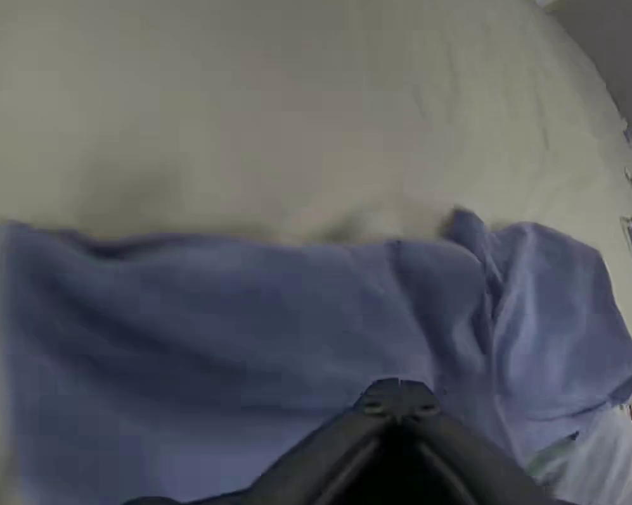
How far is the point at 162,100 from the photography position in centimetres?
17.2

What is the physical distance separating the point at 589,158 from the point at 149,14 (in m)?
0.651

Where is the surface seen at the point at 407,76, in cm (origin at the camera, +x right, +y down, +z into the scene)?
(7.3, -15.4, 27.9)

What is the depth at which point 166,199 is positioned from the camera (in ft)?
0.526

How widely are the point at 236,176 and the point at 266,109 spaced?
51 millimetres

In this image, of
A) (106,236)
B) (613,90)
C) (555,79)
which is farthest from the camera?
(613,90)

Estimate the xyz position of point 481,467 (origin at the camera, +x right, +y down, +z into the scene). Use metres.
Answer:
(0.032, 0.046, 0.061)

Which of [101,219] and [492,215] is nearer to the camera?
[101,219]

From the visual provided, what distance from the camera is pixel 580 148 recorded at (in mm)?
469

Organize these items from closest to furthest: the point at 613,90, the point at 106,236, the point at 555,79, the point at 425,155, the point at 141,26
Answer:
the point at 106,236
the point at 141,26
the point at 425,155
the point at 555,79
the point at 613,90

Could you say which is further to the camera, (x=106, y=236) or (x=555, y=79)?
(x=555, y=79)

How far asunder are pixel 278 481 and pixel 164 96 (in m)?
0.183

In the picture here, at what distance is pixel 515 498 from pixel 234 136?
0.629ft

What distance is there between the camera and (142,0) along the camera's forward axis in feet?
0.589

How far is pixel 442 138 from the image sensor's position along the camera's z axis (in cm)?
27.4

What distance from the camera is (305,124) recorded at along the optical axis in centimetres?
21.1

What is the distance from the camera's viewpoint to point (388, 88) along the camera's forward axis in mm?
262

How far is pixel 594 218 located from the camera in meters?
0.408

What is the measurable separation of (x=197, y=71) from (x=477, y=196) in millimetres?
229

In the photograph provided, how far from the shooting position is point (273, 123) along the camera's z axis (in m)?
0.200

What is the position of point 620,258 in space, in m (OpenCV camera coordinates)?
(0.481, 0.016, 0.431)

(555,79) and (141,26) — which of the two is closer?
(141,26)

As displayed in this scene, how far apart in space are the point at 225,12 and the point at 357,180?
0.150 m
